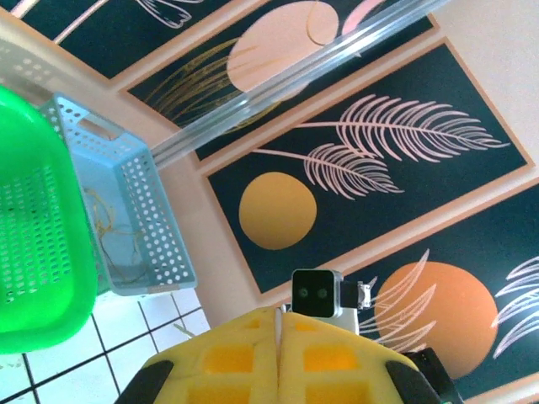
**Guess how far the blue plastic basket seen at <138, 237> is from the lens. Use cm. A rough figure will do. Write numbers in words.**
Fifty-nine centimetres

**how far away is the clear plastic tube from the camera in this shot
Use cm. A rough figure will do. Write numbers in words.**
Seventy-two centimetres

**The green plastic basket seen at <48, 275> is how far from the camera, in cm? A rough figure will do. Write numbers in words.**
Thirty-two centimetres

